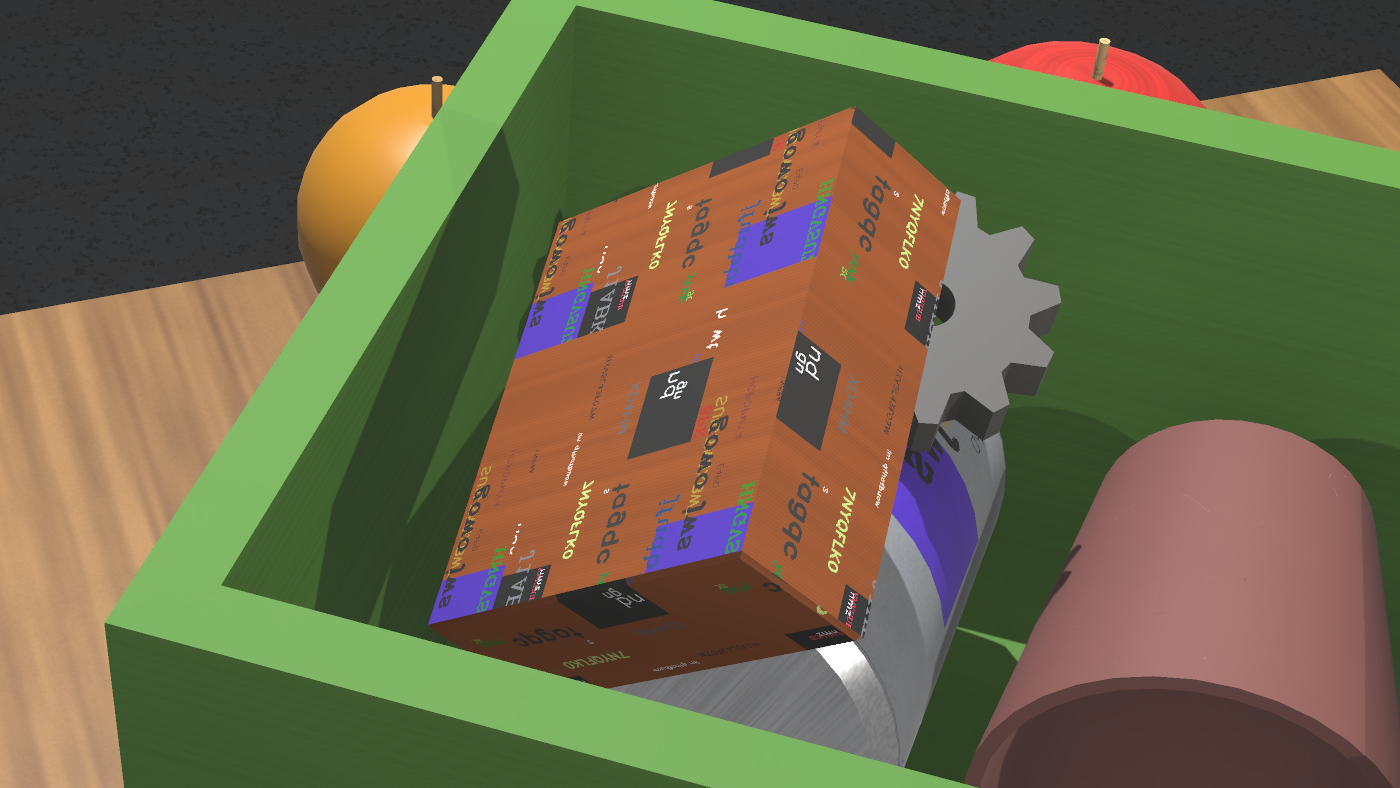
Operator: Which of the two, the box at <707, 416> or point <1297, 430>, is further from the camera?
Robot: Point <1297, 430>.
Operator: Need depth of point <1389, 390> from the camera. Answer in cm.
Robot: 49.7 centimetres.
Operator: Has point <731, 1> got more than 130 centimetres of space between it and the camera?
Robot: Yep.
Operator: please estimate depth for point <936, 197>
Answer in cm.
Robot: 39.6 centimetres.
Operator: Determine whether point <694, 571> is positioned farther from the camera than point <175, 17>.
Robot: Nope.
